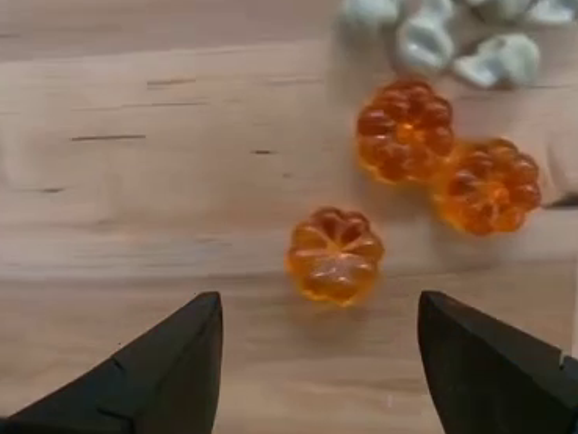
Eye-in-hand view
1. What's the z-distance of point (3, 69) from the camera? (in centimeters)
12.5 cm.
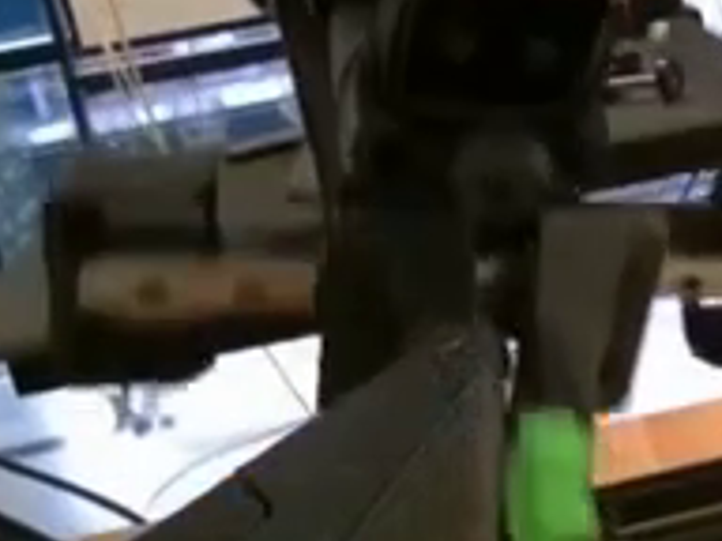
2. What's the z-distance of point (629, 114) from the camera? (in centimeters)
104.4 cm.
